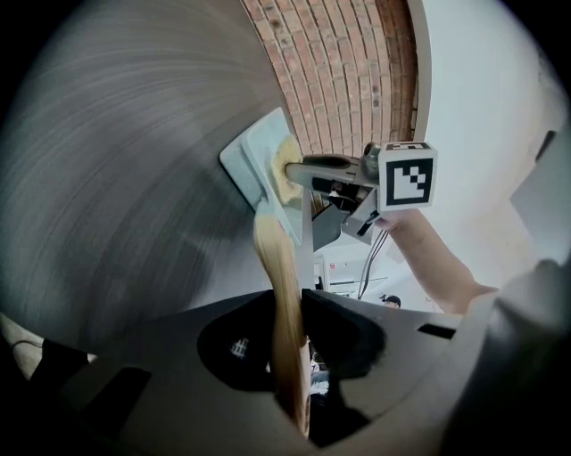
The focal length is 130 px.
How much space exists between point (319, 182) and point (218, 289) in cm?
16.0

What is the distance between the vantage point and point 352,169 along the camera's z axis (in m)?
0.15

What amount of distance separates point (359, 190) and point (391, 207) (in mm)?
43

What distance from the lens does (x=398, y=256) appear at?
3.984ft

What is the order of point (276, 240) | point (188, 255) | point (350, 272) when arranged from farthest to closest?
1. point (350, 272)
2. point (276, 240)
3. point (188, 255)

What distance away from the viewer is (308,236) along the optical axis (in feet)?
1.68

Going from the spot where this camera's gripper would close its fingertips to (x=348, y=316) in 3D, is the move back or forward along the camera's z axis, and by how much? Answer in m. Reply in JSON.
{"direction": "back", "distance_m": 0.052}

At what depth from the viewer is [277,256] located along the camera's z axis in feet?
0.30

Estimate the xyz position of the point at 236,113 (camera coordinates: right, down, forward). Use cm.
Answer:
(-6.1, -13.7, 12.9)

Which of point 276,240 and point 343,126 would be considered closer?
point 276,240

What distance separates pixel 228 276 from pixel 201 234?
4.1cm

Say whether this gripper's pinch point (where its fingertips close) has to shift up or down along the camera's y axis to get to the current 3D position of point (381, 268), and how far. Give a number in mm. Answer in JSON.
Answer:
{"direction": "down", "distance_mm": 627}

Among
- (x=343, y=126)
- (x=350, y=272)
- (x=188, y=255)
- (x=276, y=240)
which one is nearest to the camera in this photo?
(x=188, y=255)

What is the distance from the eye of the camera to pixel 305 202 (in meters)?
0.57

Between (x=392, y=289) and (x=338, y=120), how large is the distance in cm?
361.6

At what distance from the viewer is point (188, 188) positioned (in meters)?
0.07

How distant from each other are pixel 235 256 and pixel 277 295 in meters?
0.05

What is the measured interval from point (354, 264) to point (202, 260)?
5.902 ft

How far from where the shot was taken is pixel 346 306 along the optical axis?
0.213ft

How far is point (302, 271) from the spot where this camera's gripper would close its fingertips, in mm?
244

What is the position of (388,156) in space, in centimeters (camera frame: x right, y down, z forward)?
(9.6, -6.7, 10.1)

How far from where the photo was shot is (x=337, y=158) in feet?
0.62

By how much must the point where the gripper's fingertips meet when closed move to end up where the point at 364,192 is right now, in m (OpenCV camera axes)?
(0.084, -0.095, 0.037)

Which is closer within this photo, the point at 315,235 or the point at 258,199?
the point at 258,199

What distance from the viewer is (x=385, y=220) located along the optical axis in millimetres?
174

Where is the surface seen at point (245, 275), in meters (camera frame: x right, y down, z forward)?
(-0.039, 0.046, 0.121)

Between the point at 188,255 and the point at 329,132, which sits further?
the point at 329,132
